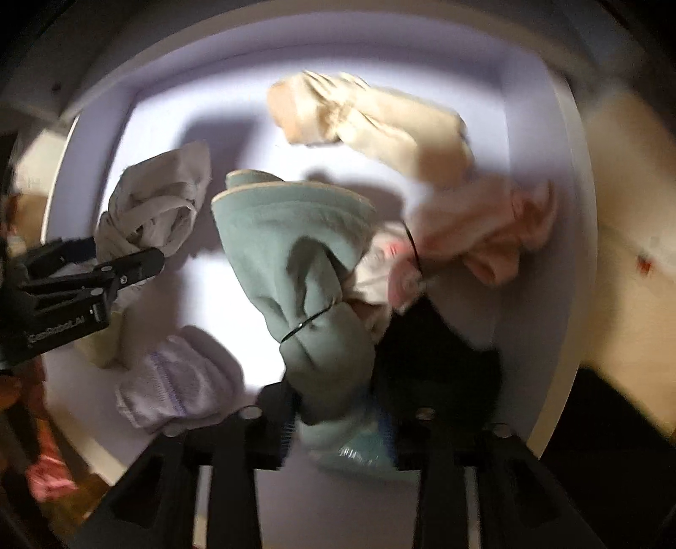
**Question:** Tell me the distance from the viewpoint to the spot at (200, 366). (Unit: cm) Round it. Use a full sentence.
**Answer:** Measured from the camera, the spot at (200, 366) is 16 centimeters away.

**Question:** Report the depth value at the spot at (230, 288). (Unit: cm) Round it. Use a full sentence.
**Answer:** The distance from the camera to the spot at (230, 288) comes out to 17 centimeters.

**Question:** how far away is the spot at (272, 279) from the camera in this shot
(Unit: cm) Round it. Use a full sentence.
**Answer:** In camera coordinates, the spot at (272, 279) has a depth of 8 centimeters.

